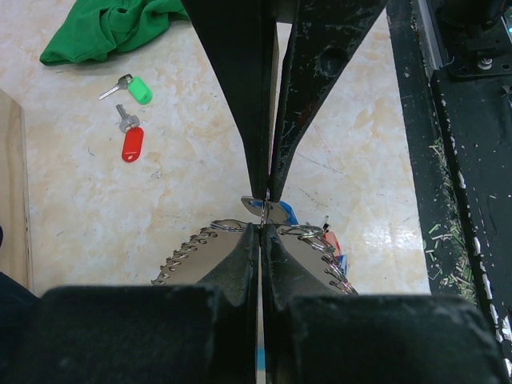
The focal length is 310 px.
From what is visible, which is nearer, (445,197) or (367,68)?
(445,197)

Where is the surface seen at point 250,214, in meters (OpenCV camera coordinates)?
(-0.009, 0.022, 0.307)

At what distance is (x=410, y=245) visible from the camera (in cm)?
27.2

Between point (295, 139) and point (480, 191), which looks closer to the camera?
point (295, 139)

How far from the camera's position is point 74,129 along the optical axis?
1.300 ft

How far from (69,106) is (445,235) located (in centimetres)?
47.3

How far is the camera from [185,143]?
35.9 cm

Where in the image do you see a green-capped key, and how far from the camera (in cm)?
[138, 89], 40.1 cm

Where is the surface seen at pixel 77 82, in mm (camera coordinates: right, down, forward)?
(-257, -156, 437)

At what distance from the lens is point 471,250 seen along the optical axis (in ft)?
0.891

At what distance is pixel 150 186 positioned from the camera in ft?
1.114

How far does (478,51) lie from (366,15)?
14.18 inches

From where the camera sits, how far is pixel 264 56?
8.6cm

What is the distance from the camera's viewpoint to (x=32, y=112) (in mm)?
422

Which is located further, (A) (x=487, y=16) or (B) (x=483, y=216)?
(A) (x=487, y=16)

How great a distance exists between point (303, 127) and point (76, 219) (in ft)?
1.036

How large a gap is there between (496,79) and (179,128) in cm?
35.3

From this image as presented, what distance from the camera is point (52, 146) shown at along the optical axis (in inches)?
15.26

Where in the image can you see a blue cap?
(289,214)

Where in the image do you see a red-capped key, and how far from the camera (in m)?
(131, 141), 0.370 m
